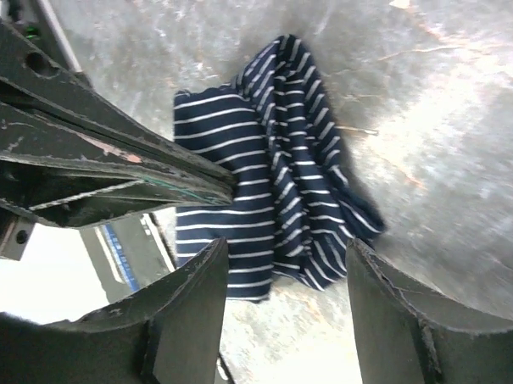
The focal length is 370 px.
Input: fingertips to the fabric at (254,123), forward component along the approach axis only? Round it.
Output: 5cm.
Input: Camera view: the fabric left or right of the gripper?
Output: Left.
